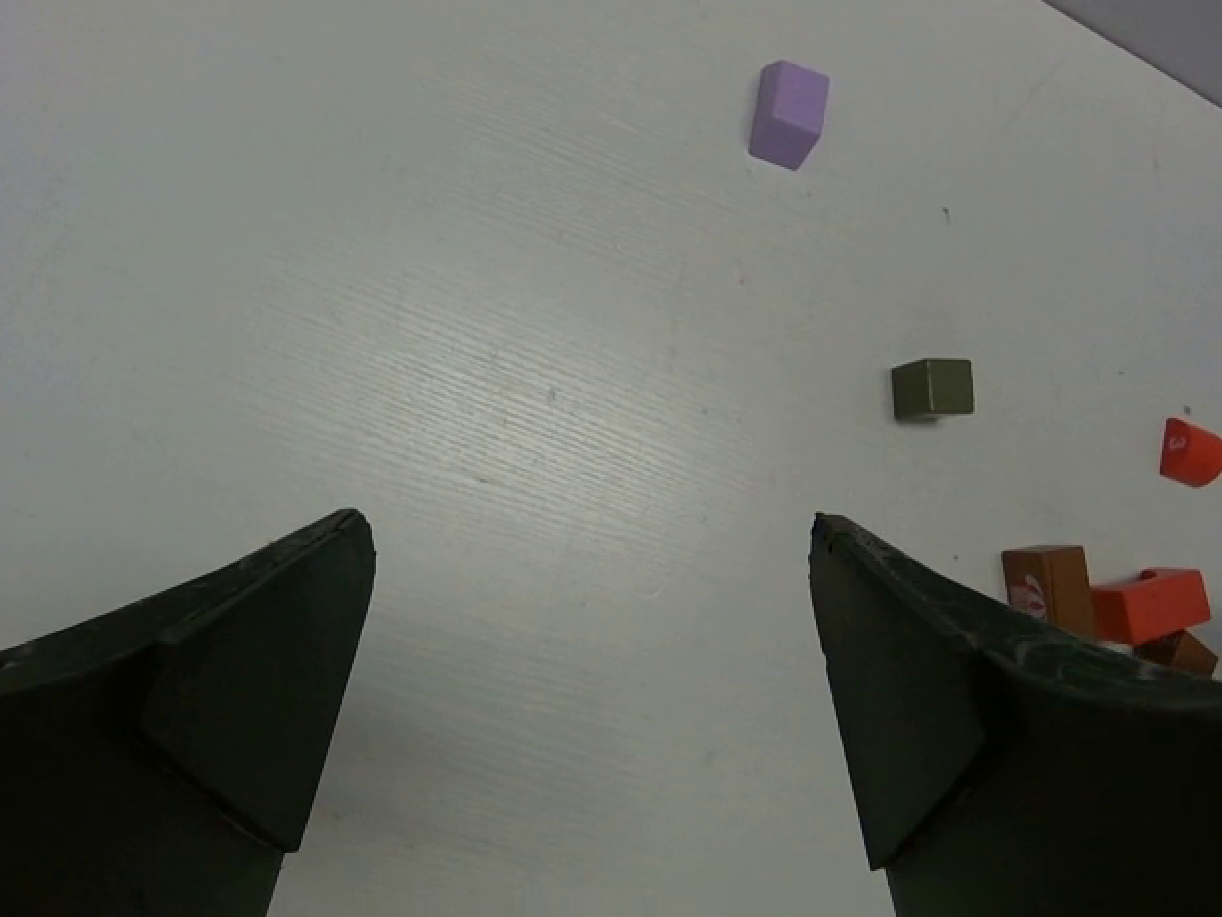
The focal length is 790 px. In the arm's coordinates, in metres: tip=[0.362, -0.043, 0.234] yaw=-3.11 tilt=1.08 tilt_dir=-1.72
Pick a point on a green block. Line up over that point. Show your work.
Green block: pixel (933, 385)
Going straight down, the gripper lands at: (452, 554)
Error right in the image ≈ 0.237 m
Error up in the image ≈ 0.088 m
Image right, in the arm's axes = (cos(yaw), sin(yaw)) = (cos(-3.11), sin(-3.11)) = (-1.000, -0.032)
Image up, in the arm's axes = (-sin(yaw), cos(yaw)) = (0.032, -1.000)
Move = error right · image right + error up · image up = 0.237 · (-1.000, -0.032) + 0.088 · (0.032, -1.000) = (-0.234, -0.096) m
Target = tip + move = (0.362, -0.043) + (-0.234, -0.096) = (0.128, -0.139) m
Length of the move = √((-0.234)² + (-0.096)²) = 0.253 m
Lined up before the move (within 0.02 m)? 0.253 ≥ 0.02, so no
